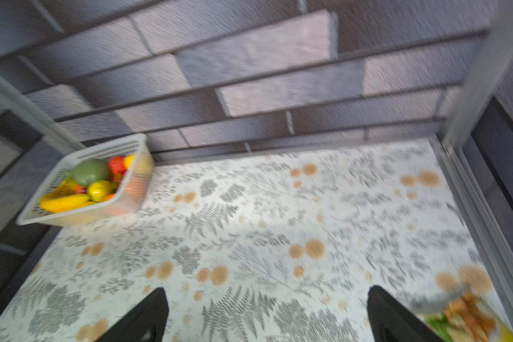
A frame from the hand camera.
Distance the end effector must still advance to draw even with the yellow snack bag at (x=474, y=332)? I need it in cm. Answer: 9.8 centimeters
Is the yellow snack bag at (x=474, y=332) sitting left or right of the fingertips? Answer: right
